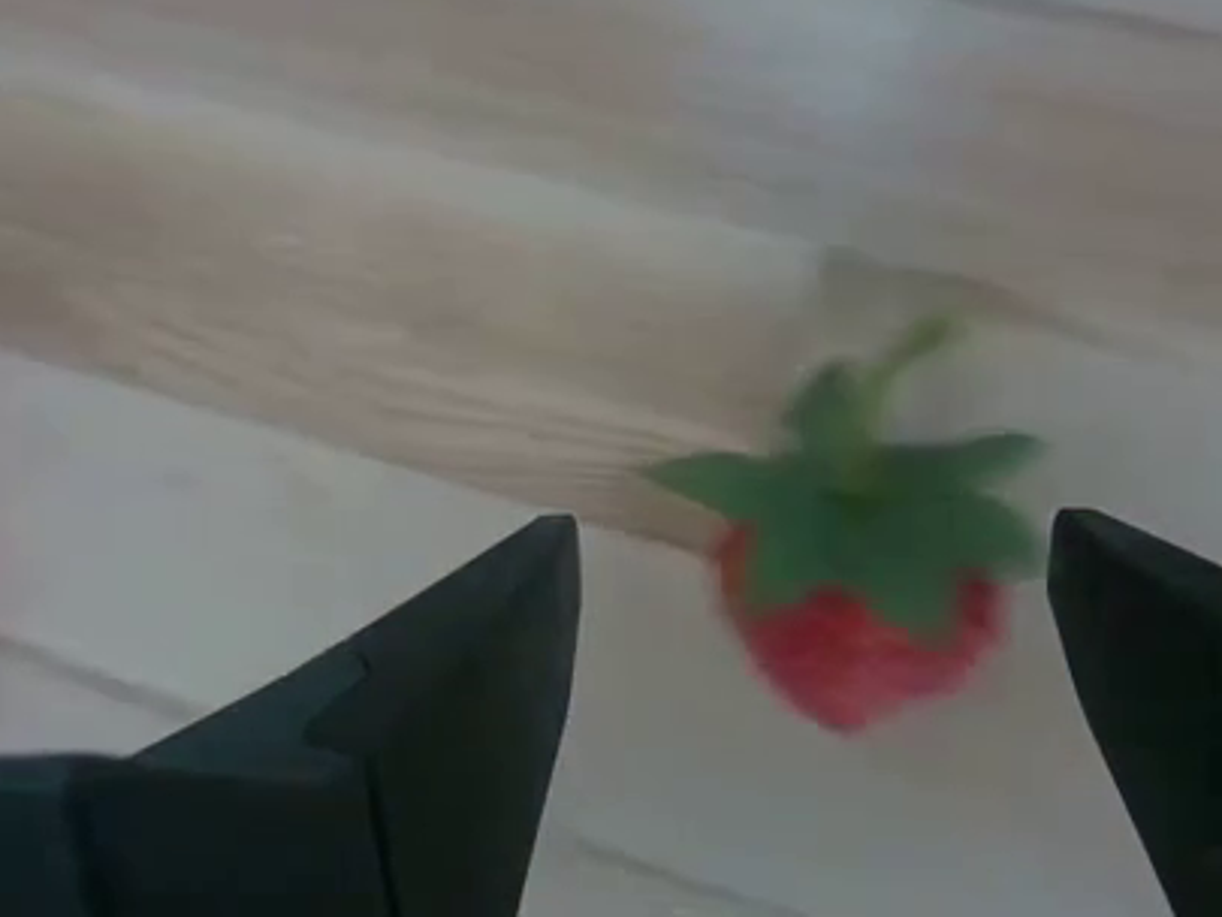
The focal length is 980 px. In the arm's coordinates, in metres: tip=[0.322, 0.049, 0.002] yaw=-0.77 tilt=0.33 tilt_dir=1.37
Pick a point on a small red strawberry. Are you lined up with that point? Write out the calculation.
Small red strawberry: at (858, 586)
Going straight down, the gripper lands at: (819, 545)
Error right in the picture ~ 0.005 m
Error up in the picture ~ -0.001 m
Picture right, in the arm's axes = (cos(yaw), sin(yaw)) = (cos(-0.77), sin(-0.77)) = (0.718, -0.696)
Picture up, in the arm's axes = (-sin(yaw), cos(yaw)) = (0.696, 0.718)
Move = error right * picture right + error up * picture up = 0.005 * (0.718, -0.696) + (-0.001) * (0.696, 0.718) = (0.003, -0.004) m
New position = tip + move = (0.322, 0.049) + (0.003, -0.004) = (0.325, 0.045) m
Distance to move = sqrt(0.003**2 + (-0.004)**2) = 0.005 m
Lined up (within 0.02 m)? 0.005 < 0.02, so yes
